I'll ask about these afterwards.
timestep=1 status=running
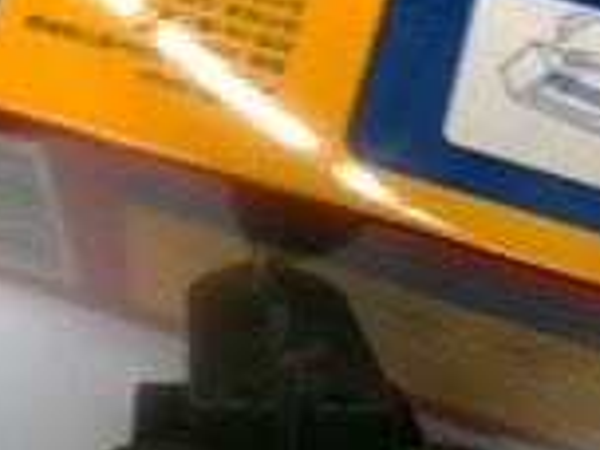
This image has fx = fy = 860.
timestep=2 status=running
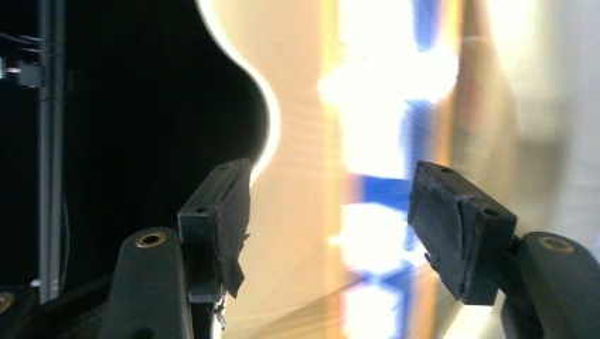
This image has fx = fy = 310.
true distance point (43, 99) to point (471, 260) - 87.2 cm
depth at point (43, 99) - 67.3 cm
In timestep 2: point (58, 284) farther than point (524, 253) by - 72.8 cm
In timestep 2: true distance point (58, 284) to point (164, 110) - 53.1 cm
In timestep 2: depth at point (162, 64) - 73.3 cm
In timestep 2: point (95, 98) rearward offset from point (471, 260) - 65.7 cm
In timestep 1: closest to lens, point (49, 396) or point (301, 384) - Point (301, 384)
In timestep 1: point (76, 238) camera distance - 12.5 cm
